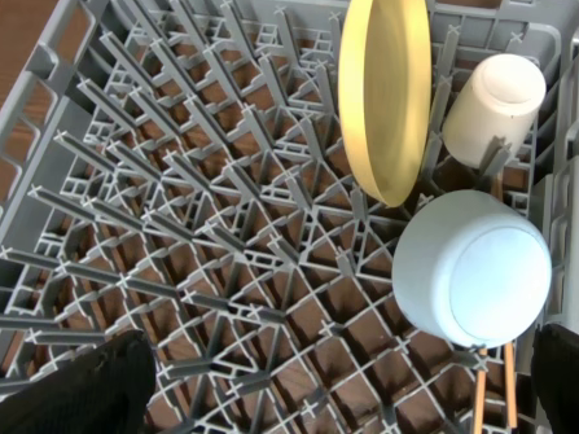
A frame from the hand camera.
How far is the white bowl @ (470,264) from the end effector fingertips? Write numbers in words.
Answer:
Twenty centimetres
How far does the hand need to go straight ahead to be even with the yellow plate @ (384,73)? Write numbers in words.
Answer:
Thirty centimetres
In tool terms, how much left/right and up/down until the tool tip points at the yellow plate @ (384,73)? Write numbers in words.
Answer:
Right by four centimetres, up by one centimetre
